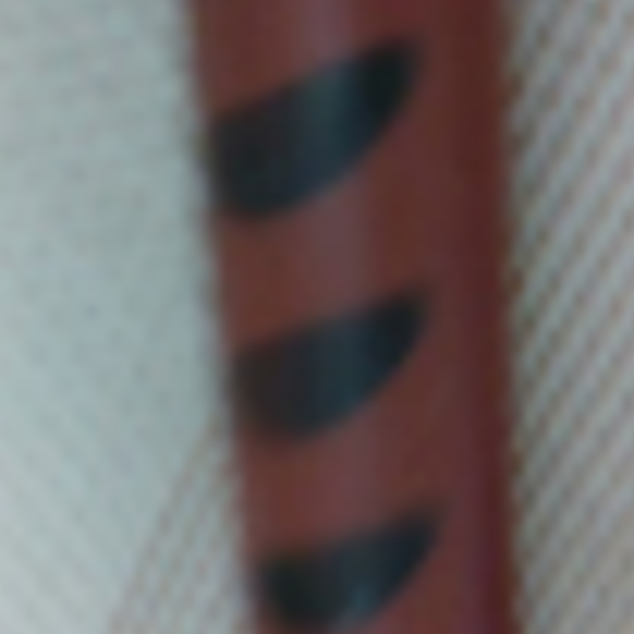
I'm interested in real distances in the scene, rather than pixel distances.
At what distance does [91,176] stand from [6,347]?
0.01 meters

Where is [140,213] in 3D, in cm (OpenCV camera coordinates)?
(-1.0, -0.4, 8.4)

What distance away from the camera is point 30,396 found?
0.291 feet

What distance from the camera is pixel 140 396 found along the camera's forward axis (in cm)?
8.9

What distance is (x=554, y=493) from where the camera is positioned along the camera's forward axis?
0.298ft

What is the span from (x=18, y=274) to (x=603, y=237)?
34 millimetres

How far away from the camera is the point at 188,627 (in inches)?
3.73

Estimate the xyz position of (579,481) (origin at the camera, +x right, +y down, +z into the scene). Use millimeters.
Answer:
(16, 7, 90)

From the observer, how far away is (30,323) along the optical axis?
0.285 ft

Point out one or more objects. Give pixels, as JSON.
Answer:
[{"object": "brown sausage", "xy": [335, 237]}]

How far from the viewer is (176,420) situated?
89 mm

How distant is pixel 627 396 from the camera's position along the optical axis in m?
0.09

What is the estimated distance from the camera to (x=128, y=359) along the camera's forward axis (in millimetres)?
88
